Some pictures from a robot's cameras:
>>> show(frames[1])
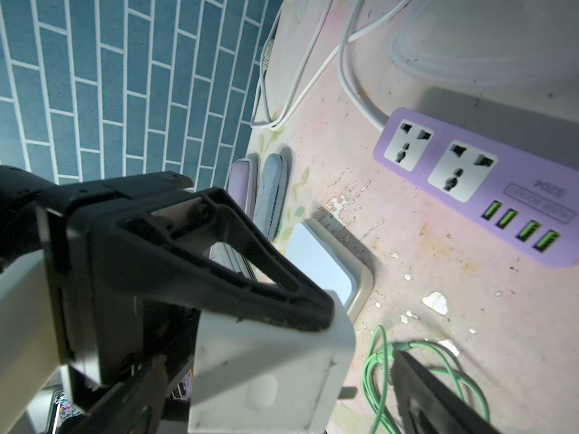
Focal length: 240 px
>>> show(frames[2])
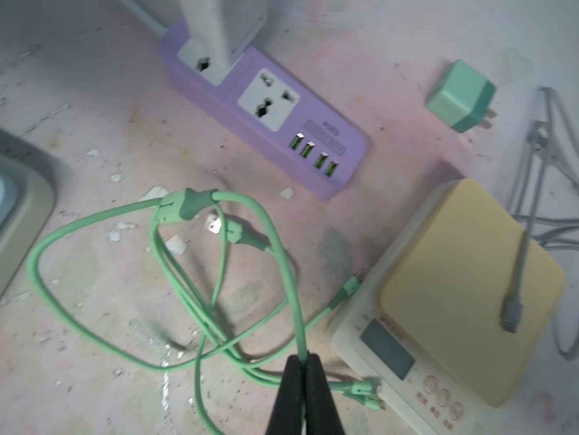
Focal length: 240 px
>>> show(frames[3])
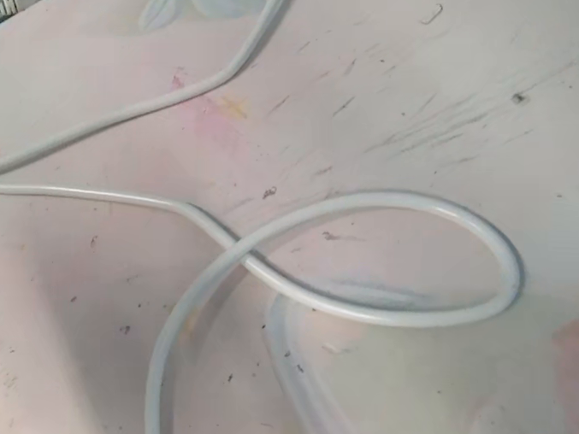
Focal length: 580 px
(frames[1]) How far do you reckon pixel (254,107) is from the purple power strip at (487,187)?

Approx. 19.6 inches.

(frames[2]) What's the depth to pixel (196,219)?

Approx. 7.6 inches.

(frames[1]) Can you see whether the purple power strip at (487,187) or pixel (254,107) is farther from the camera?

Pixel (254,107).

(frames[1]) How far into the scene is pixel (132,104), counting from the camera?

Approx. 19.3 inches.

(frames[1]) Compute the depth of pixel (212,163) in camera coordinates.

Approx. 25.2 inches.

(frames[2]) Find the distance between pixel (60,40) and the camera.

Approx. 7.7 inches.

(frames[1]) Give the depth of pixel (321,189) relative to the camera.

Approx. 14.2 inches.

